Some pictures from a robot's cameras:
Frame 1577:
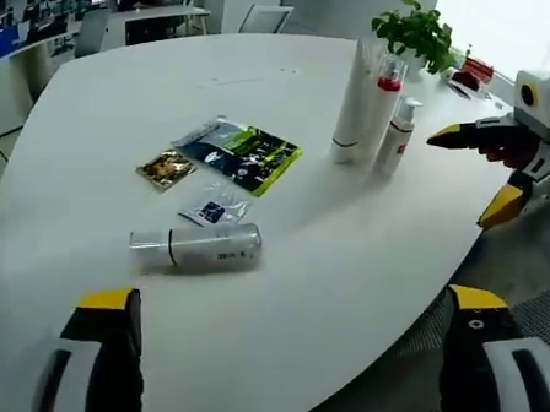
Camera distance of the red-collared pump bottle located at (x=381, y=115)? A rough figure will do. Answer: 337 mm
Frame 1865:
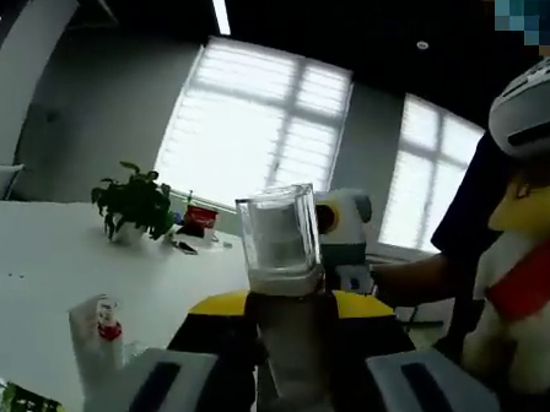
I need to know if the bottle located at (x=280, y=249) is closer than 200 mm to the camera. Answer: yes
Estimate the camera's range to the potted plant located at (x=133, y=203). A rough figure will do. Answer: 923 mm
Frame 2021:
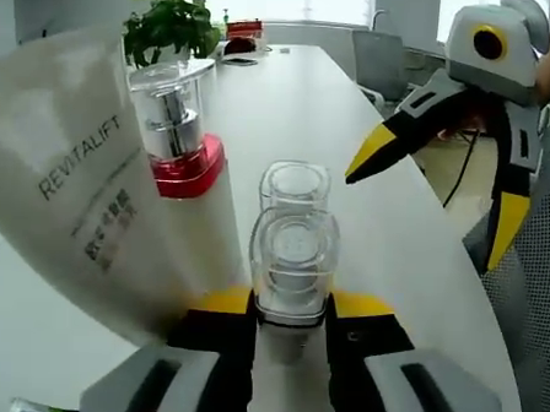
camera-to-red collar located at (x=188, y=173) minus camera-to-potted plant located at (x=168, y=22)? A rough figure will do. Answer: -480 mm
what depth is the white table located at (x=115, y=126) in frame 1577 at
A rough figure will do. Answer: 379 mm
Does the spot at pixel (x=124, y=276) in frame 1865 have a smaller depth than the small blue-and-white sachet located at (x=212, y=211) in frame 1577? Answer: no
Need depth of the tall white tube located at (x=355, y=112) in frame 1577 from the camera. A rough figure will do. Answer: 313 mm
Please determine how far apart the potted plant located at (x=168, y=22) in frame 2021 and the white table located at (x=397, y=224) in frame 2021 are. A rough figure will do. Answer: 790 mm
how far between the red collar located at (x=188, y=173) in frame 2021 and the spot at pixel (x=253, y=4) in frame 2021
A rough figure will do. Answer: 2361 mm
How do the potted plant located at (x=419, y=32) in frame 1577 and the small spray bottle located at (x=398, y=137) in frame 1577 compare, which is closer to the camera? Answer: the small spray bottle
